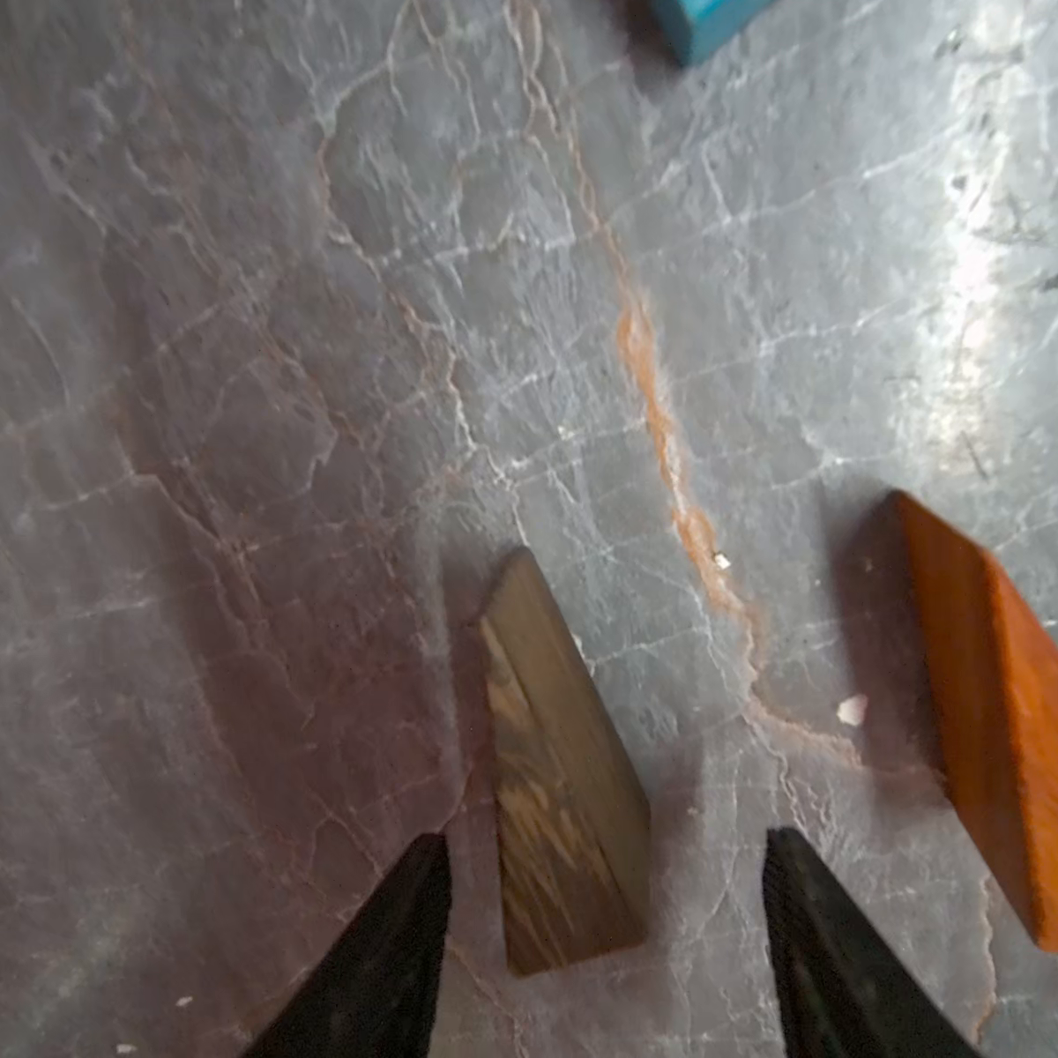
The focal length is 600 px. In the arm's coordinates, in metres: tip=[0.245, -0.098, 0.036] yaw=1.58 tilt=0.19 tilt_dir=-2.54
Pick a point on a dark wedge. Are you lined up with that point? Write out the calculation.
Dark wedge: pixel (564, 780)
Spot straight below the gripper: (607, 861)
Error right in the image ≈ -0.007 m
Error up in the image ≈ 0.015 m
Image right, in the arm's axes = (cos(yaw), sin(yaw)) = (cos(1.58), sin(1.58)) = (-0.009, 1.000)
Image up, in the arm's axes = (-sin(yaw), cos(yaw)) = (-1.000, -0.009)
Move = error right * image right + error up * image up = -0.007 * (-0.009, 1.000) + 0.015 * (-1.000, -0.009) = (-0.015, -0.007) m
New position = tip + move = (0.245, -0.098) + (-0.015, -0.007) = (0.230, -0.105) m
Distance to move = sqrt((-0.015)^2 + (-0.007)^2) = 0.017 m
Lined up (within 0.02 m)? 0.017 < 0.02, so yes
